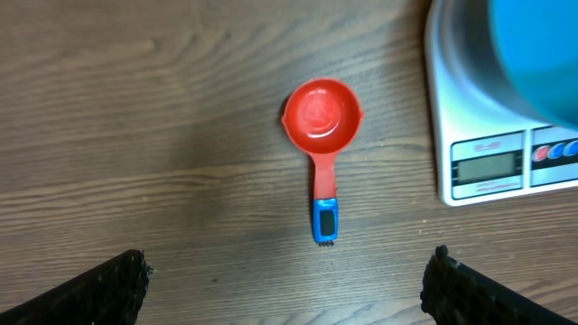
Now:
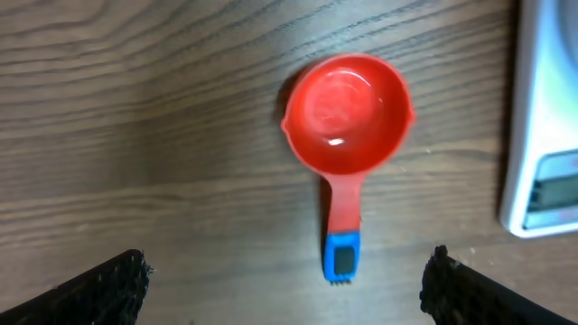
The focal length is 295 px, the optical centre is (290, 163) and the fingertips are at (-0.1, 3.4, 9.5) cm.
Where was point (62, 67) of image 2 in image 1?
[149, 91]
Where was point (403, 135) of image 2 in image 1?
[359, 126]
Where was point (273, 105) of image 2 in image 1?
[277, 114]
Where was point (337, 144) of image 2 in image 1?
[318, 136]
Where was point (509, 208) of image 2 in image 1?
[442, 185]
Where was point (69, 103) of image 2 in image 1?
[150, 113]
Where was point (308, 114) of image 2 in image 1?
[298, 116]
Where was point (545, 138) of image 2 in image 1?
[453, 130]
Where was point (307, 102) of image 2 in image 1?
[298, 109]
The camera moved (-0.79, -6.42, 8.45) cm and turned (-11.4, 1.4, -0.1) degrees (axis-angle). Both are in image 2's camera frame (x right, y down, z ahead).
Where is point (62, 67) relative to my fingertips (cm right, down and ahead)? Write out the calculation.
Match in image 1: (149, 91)
Lens distortion: small
Without the rotation = (149, 91) rotated by (11.4, -1.4, 0.1) degrees = (129, 23)
Disparity in x = 129 - 62 = 67 px
Pixels from centre = 129 - 290 = -161 px
Depth = (focal length × move right - pixels from centre × move ahead) / disparity = (295 × (-0.79) - (-161) × 8.45) / 67 = (-233.05 - (-1360.45)) / 67 = 1127.4 / 67 = 16.8 cm
Right of the camera ≈ -13.1 cm
Down from the camera ≈ -5.6 cm
From the fingertips = (right, down, depth) - fingertips = (-13.1, -5.6, 16.8) - (-0.1, 3.4, 9.5) = (-13.0, -9.0, 7.3) cm
Would closing now pinch that exact spot? no
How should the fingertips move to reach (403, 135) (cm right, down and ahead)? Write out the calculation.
Match in image 1: (359, 126)
Lens distortion: small
Without the rotation = (359, 126) rotated by (11.4, -1.4, 0.1) degrees = (355, 65)
Disparity in y = 65 - 135 = -70 px
Pixels from centre = 65 - 163 = -98 px
Depth = (focal length × move down - pixels from centre × move ahead) / disparity = (295 × (-6.42) - (-98) × 8.45) / (-70) = (-1893.9 - (-828.1)) / (-70) = -1065.8 / (-70) = 15.2 cm
Right of the camera = (x - centre x) × depth / focal length = (403 - 290) × 15.2 / 295 = 5.8 cm
Down from the camera = (y - centre y) × depth / focal length = (135 - 163) × 15.2 / 295 = -1.4 cm
From the fingertips = (right, down, depth) - fingertips = (5.8, -1.4, 15.2) - (-0.1, 3.4, 9.5) = (5.9, -4.8, 5.7) cm
Would closing now pinch that exact spot? no
